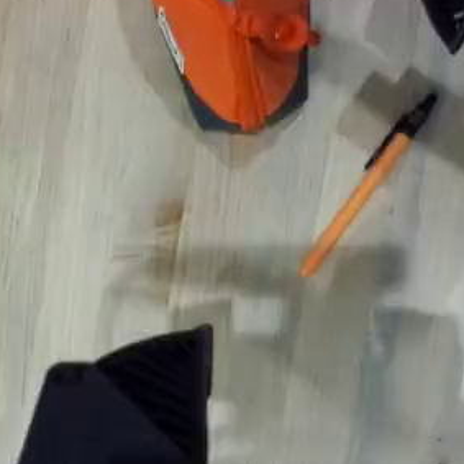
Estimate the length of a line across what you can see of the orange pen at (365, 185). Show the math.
True size ≈ 14.8 cm
Edge pixels: (300, 275), (432, 94)
Apparent size = sqrt((432 - 300)^2 + (275 - 94)^2) = 224 px
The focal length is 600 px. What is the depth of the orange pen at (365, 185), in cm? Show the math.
Depth = focal length * true size / apparent size = 600 * 14.8 / 224 = 39.6 cm
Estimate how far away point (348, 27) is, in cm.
40.4
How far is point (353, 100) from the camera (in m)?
0.405
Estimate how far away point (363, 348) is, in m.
0.407
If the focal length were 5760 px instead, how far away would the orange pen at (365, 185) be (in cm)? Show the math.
Depth = focal length * true size / apparent size = 5760 * 14.8 / 224 = 380.6 cm
